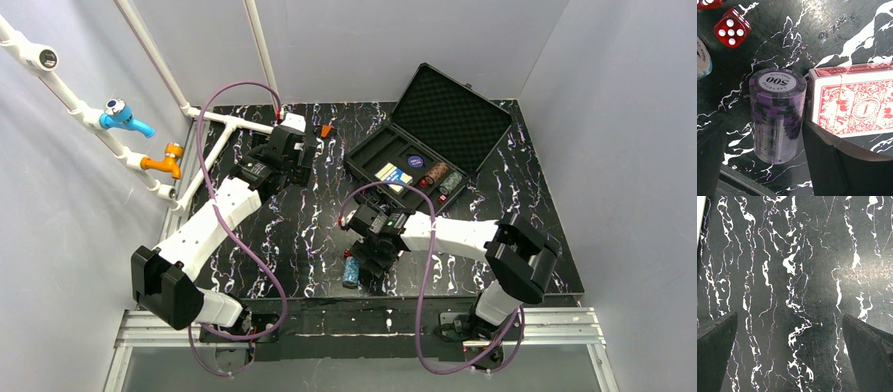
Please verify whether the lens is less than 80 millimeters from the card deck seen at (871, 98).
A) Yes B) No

B)

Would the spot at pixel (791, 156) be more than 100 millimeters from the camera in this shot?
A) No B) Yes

B)

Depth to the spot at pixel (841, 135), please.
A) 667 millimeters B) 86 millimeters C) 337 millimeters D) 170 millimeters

D)

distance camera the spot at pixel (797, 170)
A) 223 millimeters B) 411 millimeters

A)

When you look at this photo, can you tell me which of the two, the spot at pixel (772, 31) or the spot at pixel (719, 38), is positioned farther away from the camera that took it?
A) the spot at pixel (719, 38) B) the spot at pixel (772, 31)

B)

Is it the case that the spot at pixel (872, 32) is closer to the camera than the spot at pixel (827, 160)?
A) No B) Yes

A)

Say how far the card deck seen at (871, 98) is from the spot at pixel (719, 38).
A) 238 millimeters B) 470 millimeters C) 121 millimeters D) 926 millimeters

C)

